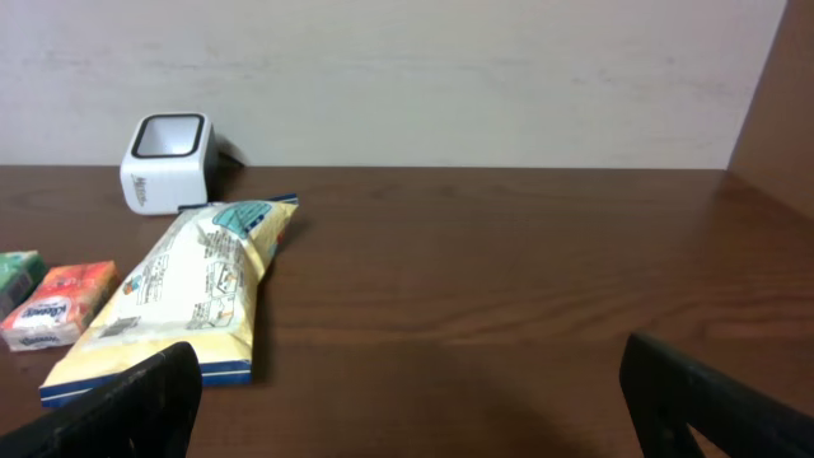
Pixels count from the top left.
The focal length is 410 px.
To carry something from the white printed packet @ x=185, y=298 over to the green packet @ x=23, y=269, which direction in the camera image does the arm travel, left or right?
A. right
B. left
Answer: B
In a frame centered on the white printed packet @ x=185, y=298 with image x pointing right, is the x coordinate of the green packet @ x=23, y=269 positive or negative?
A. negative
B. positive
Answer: A
